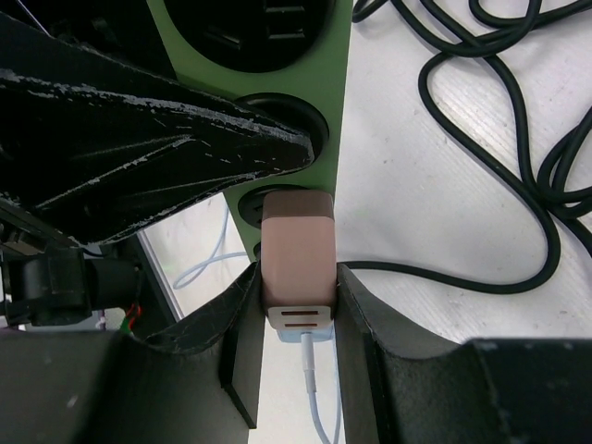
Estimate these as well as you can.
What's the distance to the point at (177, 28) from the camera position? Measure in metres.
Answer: Approx. 0.085 m.
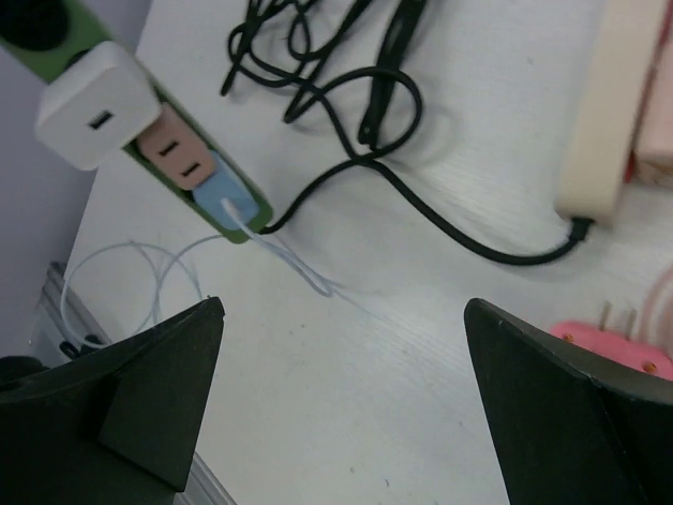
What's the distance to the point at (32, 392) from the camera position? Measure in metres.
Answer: Approx. 0.068 m.
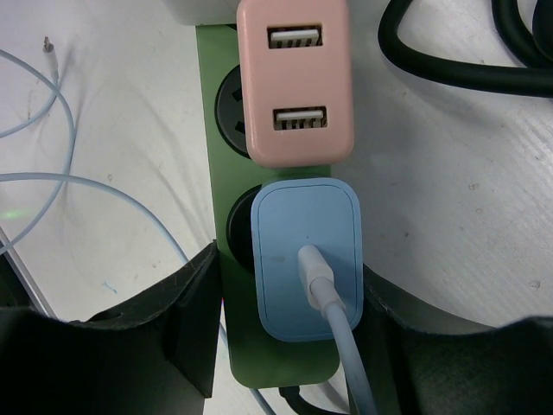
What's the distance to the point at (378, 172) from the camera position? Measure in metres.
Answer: Approx. 0.143 m.
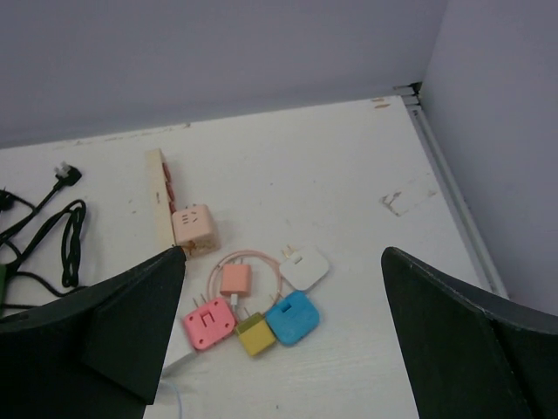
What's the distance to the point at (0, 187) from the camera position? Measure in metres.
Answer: Approx. 0.658 m.
